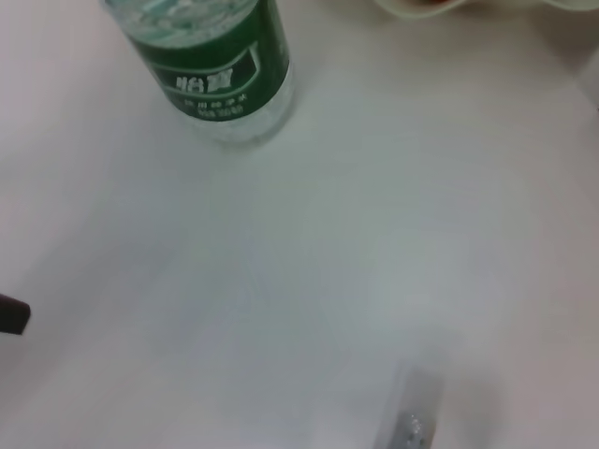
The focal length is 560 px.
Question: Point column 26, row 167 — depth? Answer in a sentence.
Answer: Point column 26, row 167 sits about 0.286 m away.

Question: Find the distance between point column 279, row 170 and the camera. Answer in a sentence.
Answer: I'd say 0.268 m.

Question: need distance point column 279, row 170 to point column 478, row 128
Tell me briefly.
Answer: About 0.094 m.

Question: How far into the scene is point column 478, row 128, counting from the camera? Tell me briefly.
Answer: 0.262 m.

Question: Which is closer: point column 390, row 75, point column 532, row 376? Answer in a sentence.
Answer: Point column 532, row 376 is in front.

